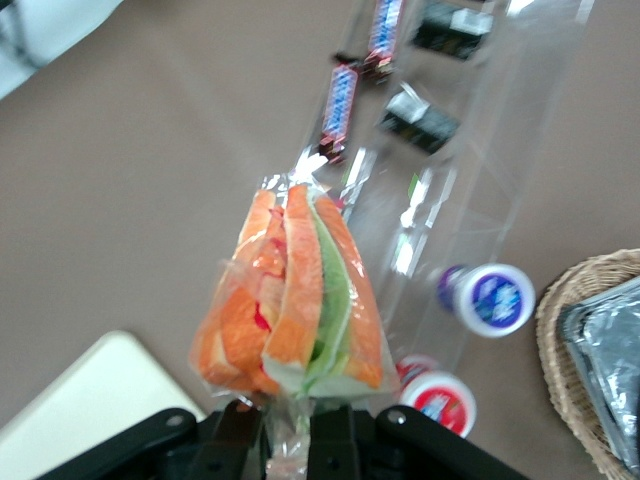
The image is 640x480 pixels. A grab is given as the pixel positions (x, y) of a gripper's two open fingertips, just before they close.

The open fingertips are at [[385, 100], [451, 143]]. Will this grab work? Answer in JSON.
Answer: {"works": true}

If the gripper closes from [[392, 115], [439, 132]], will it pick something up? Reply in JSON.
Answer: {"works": false, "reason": "too_narrow"}

